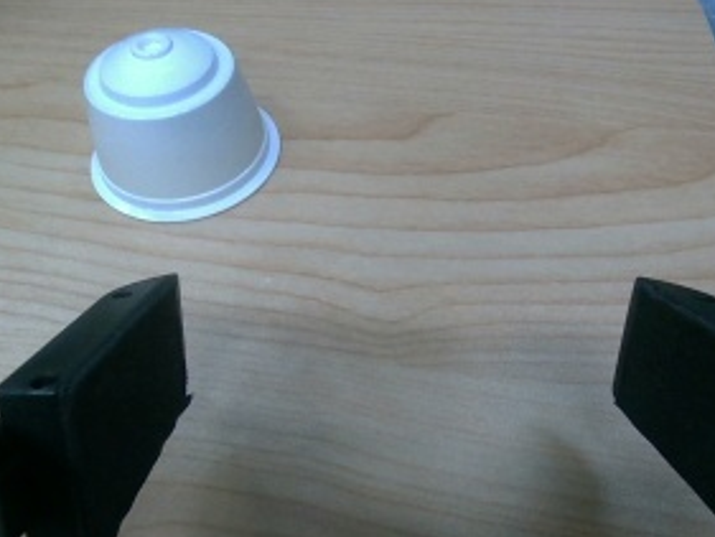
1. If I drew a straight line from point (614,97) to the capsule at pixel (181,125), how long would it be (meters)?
0.130 m
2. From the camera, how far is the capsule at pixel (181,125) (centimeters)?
13.0 cm
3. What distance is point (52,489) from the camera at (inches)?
2.4 in
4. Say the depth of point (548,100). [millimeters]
173 mm
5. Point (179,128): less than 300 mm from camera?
yes
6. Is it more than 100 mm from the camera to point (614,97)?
yes
